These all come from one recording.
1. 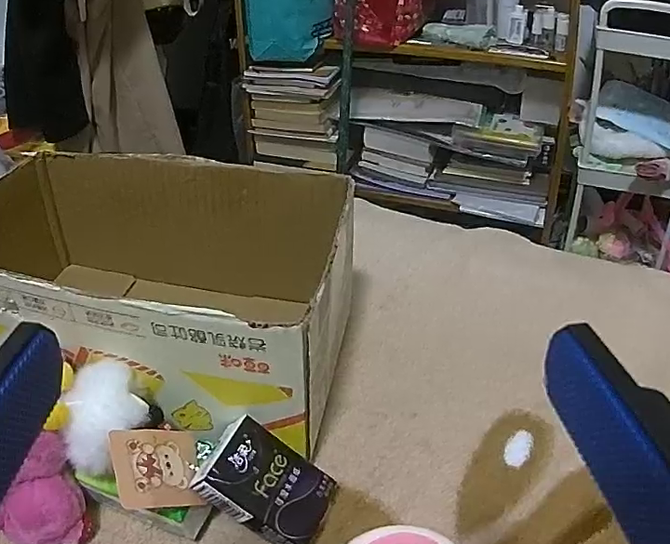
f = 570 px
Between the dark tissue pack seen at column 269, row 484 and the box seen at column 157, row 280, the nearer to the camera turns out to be the dark tissue pack.
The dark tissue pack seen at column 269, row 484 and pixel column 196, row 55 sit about 45.5 in from each other.
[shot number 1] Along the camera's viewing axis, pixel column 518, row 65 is 38.0 in out.
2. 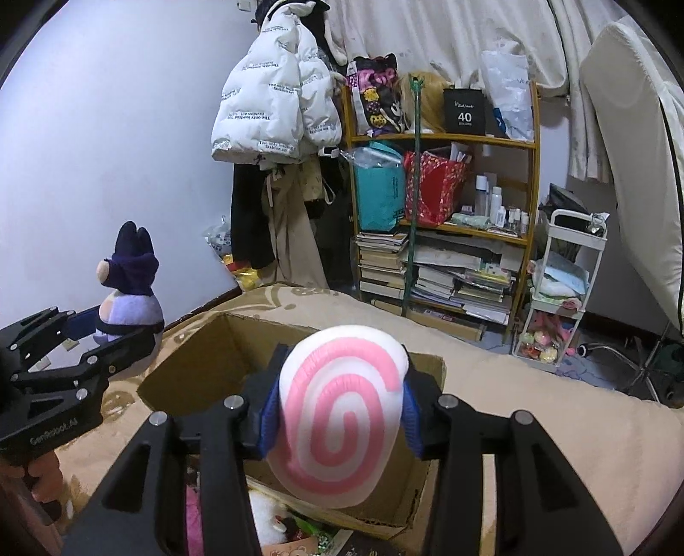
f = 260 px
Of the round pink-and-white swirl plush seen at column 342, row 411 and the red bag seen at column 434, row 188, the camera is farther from the red bag.
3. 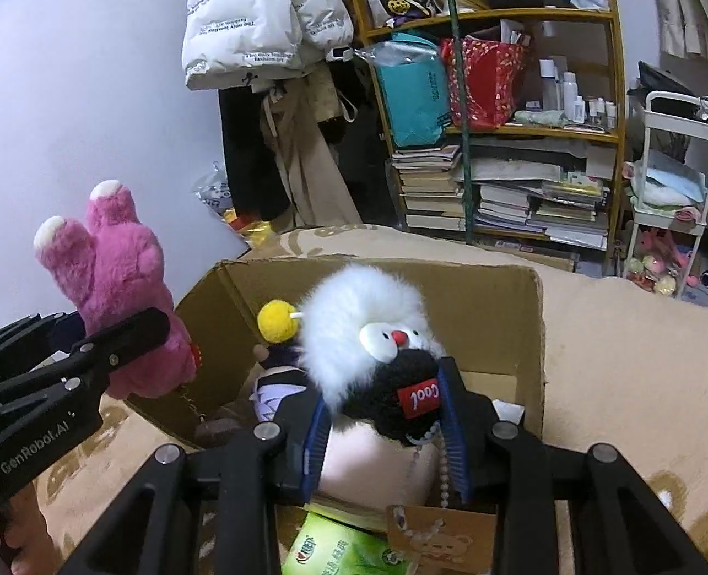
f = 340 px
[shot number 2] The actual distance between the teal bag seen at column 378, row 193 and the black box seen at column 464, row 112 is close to 16.8 in.
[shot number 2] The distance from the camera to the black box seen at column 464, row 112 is 25.8 in.
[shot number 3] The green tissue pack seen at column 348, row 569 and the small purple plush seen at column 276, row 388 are 5.0 in apart.
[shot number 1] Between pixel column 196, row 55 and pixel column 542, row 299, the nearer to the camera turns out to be pixel column 542, row 299.
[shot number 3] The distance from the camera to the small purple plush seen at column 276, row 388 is 8.7 in.
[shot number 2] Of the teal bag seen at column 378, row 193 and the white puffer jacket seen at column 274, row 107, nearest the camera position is the white puffer jacket.
